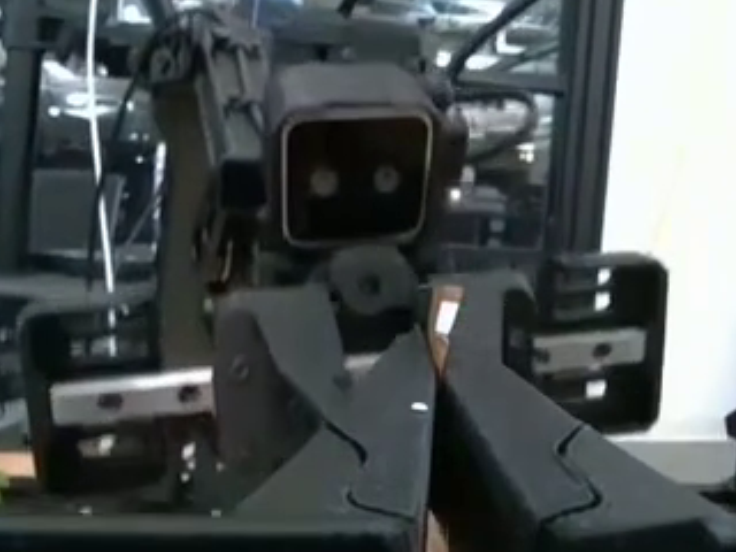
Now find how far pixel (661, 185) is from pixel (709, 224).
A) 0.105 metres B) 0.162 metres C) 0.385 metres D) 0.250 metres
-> D) 0.250 metres
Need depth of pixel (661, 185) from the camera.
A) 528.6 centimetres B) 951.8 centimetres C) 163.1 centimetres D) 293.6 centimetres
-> D) 293.6 centimetres
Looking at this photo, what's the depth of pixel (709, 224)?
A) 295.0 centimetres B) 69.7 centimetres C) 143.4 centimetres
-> A) 295.0 centimetres
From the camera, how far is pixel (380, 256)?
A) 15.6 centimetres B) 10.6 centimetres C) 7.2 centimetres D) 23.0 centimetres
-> D) 23.0 centimetres
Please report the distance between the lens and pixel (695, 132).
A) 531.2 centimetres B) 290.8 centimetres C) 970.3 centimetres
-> B) 290.8 centimetres
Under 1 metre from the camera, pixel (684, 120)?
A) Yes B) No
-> B) No
